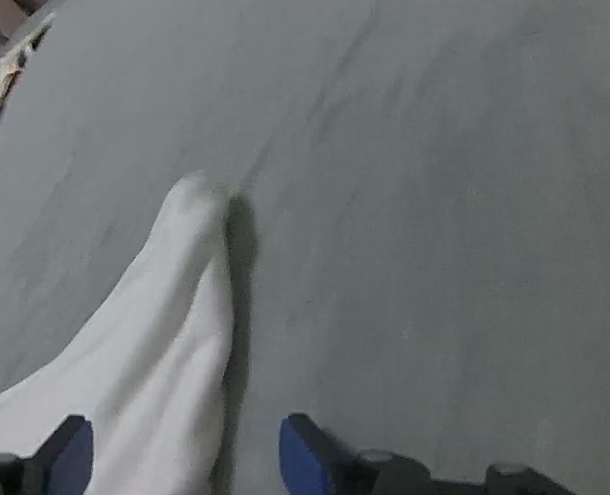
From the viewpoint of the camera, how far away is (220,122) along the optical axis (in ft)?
1.033

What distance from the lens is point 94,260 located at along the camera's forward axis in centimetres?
34.5

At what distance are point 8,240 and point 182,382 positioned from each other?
41.4cm

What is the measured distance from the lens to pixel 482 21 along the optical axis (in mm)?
203

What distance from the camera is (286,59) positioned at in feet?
0.972

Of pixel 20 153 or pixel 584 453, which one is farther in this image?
pixel 20 153

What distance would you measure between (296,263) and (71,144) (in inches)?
15.37

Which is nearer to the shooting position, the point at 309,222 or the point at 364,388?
the point at 364,388

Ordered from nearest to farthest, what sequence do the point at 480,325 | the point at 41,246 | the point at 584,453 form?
the point at 584,453
the point at 480,325
the point at 41,246

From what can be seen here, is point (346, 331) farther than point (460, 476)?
Yes

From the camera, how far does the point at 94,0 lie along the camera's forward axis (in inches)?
36.31

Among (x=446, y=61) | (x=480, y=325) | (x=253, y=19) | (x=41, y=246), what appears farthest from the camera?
(x=41, y=246)

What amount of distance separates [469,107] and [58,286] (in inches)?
11.15

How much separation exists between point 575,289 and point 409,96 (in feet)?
0.341

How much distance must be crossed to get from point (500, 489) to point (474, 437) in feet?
0.157

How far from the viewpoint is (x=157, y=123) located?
0.385m

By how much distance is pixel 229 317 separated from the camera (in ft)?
0.689

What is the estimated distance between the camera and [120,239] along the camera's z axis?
0.333m

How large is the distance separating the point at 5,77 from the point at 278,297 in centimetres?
130.2

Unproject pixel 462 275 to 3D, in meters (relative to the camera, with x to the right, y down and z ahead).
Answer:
(0.042, 0.007, 0.160)

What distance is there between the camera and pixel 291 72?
0.941 ft

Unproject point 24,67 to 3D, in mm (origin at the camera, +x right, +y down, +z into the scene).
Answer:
(-610, -415, 1224)

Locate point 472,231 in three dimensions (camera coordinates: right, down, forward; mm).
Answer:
(46, -5, 164)
